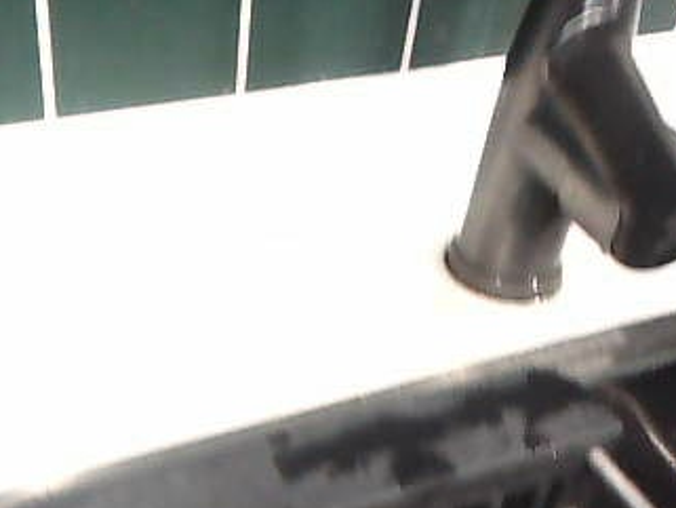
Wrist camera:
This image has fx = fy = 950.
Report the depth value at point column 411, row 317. About 37.4cm
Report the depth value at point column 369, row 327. About 36.6cm
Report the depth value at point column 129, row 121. About 36.5cm
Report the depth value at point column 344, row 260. About 39.8cm
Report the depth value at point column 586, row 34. About 32.6cm
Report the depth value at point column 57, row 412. About 30.9cm
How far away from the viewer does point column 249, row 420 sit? About 31.6cm
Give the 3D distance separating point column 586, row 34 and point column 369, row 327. About 12.7cm
